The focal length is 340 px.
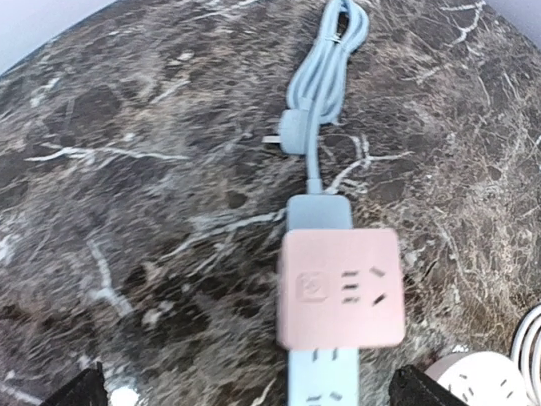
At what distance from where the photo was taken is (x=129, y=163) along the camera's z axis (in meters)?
0.278

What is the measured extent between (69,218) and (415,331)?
0.965 feet

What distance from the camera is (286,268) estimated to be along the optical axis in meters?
0.162

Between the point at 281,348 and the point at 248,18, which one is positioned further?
the point at 248,18

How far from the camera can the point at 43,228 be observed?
25.3cm

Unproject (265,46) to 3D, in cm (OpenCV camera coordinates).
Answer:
(-0.3, -16.4, 33.5)

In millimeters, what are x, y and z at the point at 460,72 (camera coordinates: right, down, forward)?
(220, -149, 336)

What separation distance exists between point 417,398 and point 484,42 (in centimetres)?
46.1

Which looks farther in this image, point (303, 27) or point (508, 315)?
point (303, 27)

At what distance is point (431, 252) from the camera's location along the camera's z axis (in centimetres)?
25.6

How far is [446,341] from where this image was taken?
22.9cm

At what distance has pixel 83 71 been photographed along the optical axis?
0.322m

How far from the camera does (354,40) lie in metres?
0.321

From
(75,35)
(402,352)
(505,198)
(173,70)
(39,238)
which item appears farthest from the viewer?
(75,35)

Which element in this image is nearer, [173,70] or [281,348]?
[281,348]

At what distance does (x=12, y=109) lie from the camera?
0.303 metres

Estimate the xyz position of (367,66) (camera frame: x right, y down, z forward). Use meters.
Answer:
(0.102, -0.141, 0.329)

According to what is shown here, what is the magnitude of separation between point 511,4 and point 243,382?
2.213ft

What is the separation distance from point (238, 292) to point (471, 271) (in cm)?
19.2

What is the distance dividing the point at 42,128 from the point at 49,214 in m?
0.102

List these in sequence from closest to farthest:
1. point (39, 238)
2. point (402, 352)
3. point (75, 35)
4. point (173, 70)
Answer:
point (402, 352), point (39, 238), point (173, 70), point (75, 35)

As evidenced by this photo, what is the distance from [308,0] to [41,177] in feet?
1.178

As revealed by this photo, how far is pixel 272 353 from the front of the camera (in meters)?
0.225
